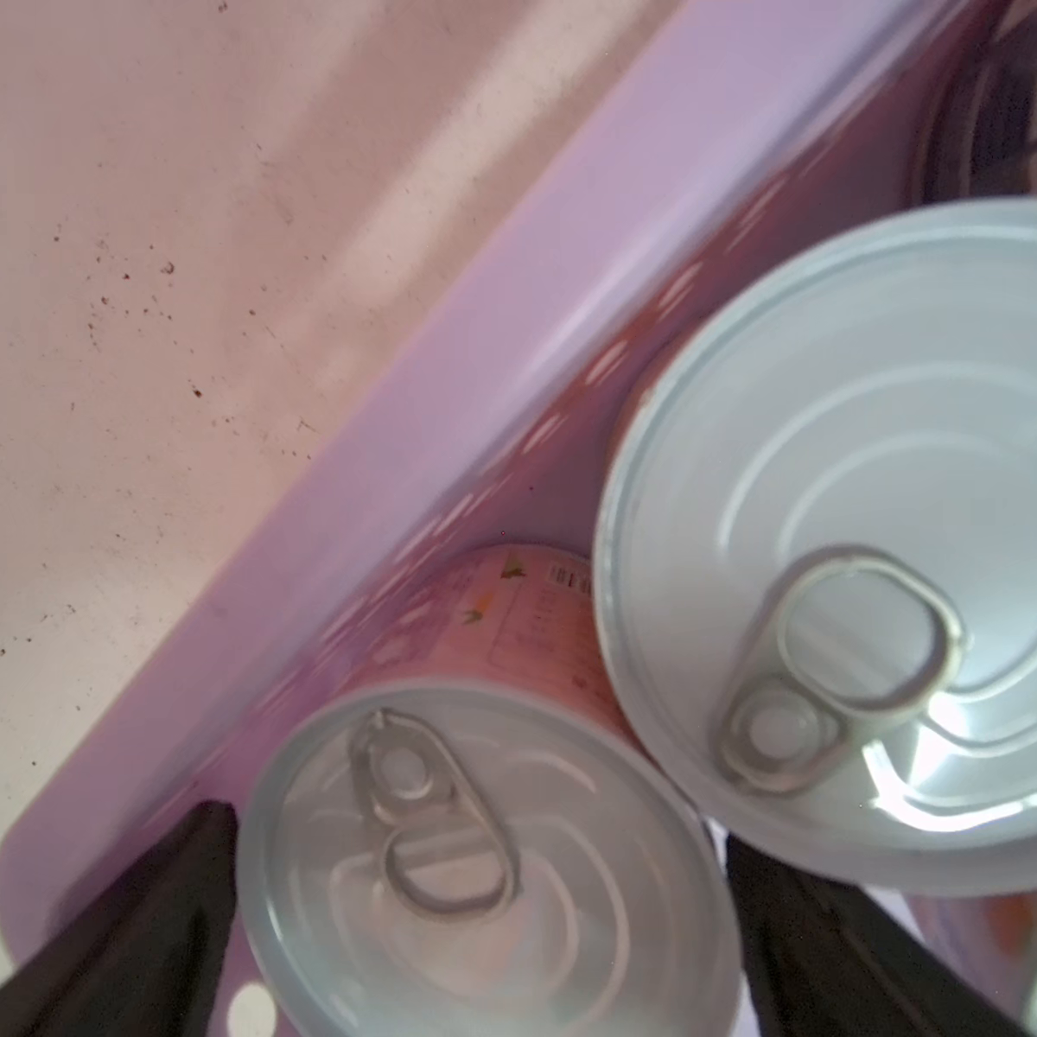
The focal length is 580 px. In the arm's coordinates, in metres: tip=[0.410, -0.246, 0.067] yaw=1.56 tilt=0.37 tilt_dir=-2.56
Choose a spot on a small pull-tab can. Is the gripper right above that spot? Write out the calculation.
Small pull-tab can: pixel (544, 943)
Where the gripper would land: (479, 838)
Offset right in the picture ~ 0.011 m
Offset up in the picture ~ -0.008 m
Picture right, in the arm's axes = (cos(yaw), sin(yaw)) = (cos(1.56), sin(1.56)) = (0.011, 1.000)
Picture up, in the arm's axes = (-sin(yaw), cos(yaw)) = (-1.000, 0.011)
Move = offset right * picture right + offset up * picture up = 0.011 * (0.011, 1.000) + (-0.008) * (-1.000, 0.011) = (0.008, 0.011) m
New position = tip + move = (0.410, -0.246) + (0.008, 0.011) = (0.418, -0.235) m
Length of the move = sqrt(0.008**2 + 0.011**2) = 0.014 m
Lined up (within 0.02 m)? 0.014 < 0.02, so yes
